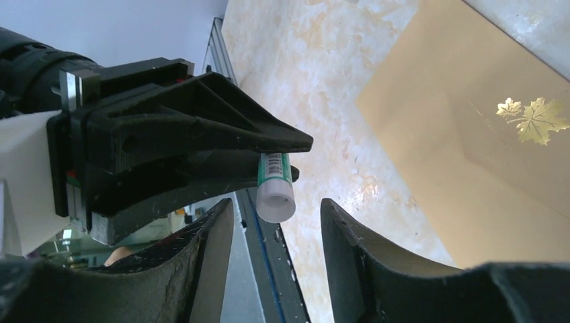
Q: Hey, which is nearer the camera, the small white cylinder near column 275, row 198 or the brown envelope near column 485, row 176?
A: small white cylinder
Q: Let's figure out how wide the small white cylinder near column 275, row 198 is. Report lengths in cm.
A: 2
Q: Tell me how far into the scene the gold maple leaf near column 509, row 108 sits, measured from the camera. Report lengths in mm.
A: 162
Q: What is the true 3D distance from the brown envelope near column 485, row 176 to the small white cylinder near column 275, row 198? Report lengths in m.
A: 0.13
